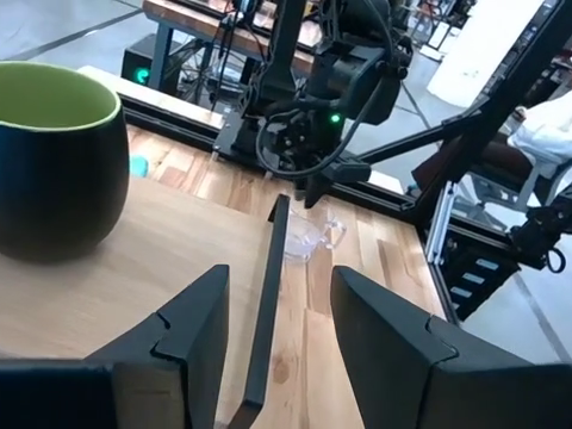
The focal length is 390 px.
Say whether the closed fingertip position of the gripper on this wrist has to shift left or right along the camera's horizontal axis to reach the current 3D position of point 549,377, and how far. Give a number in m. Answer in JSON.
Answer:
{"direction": "right", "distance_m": 0.027}

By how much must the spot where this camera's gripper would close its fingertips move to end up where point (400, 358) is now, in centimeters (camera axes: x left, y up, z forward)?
(-2.0, -0.5, -4.1)

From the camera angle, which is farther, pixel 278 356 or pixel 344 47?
pixel 344 47

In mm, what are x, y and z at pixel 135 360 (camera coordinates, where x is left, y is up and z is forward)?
(23, -22, 56)

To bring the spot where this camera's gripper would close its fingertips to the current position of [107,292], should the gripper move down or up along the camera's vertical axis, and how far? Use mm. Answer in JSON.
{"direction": "down", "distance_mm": 32}

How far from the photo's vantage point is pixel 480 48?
4.63m

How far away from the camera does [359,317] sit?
0.09m

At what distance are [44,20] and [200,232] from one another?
4.08 metres

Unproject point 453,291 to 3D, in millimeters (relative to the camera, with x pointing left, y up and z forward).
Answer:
(-358, -166, 864)

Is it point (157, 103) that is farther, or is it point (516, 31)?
point (516, 31)

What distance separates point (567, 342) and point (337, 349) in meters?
2.40

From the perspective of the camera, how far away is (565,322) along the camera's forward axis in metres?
2.43

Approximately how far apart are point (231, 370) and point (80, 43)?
378.1 cm

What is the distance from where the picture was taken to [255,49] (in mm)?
1620

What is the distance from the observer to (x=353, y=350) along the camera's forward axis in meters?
0.09

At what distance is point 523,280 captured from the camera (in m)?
2.64

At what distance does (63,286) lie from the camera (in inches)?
9.32

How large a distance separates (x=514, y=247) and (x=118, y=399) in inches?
36.71

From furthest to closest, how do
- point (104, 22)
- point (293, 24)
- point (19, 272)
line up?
point (104, 22) > point (293, 24) > point (19, 272)

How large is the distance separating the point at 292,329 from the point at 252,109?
393 millimetres

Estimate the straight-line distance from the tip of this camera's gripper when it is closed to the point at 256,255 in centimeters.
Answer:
22.1

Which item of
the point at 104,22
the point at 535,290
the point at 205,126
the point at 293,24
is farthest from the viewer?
the point at 104,22

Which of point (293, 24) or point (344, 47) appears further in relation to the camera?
point (293, 24)

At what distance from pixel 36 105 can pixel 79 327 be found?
14.5cm

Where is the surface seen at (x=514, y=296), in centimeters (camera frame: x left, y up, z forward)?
(-137.7, -49.7, 245.4)

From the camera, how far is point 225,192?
654 millimetres

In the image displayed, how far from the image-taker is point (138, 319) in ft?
0.79
